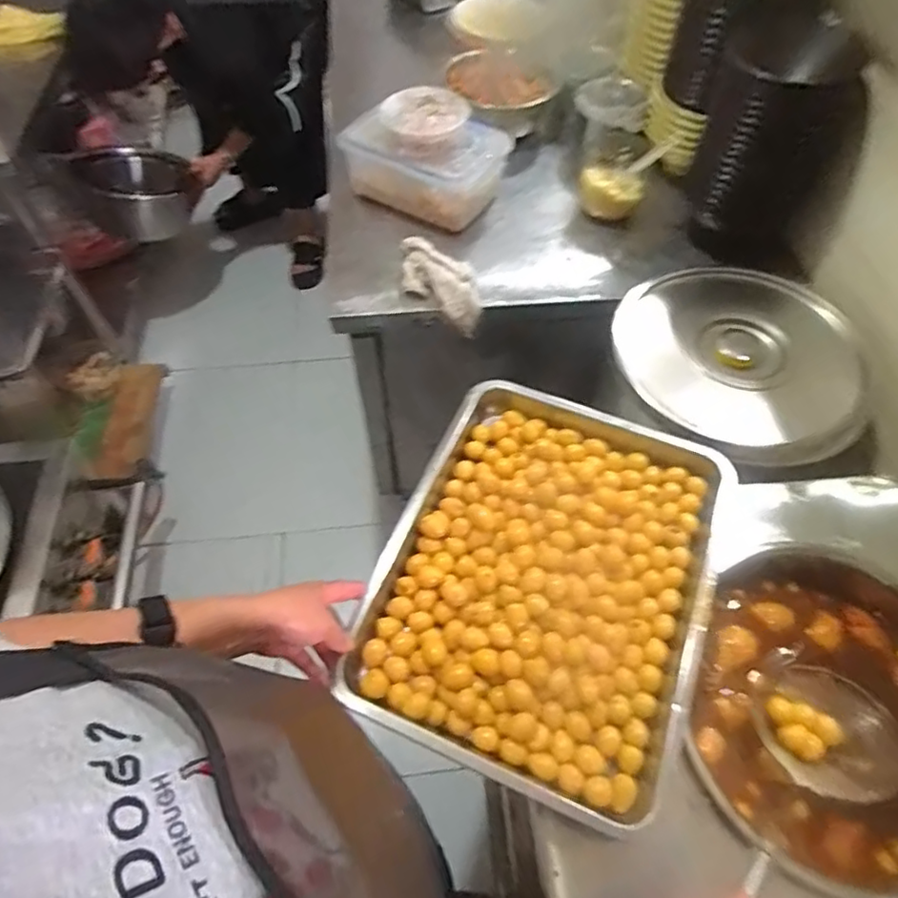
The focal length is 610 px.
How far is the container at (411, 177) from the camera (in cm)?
107.9
